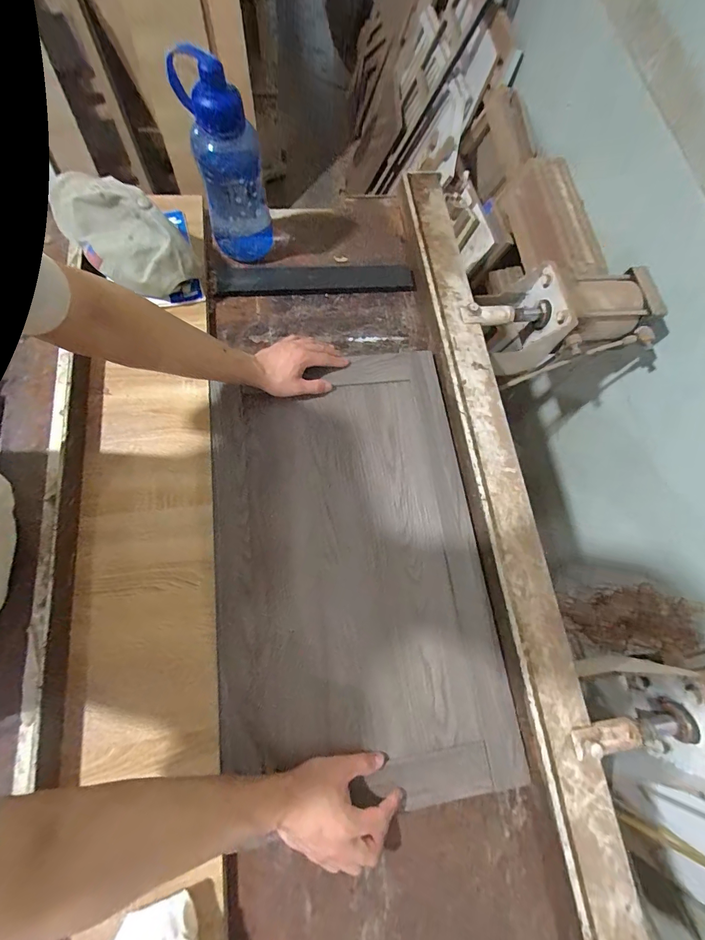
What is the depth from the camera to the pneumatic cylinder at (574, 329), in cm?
73.4
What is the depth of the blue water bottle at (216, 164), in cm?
57.7
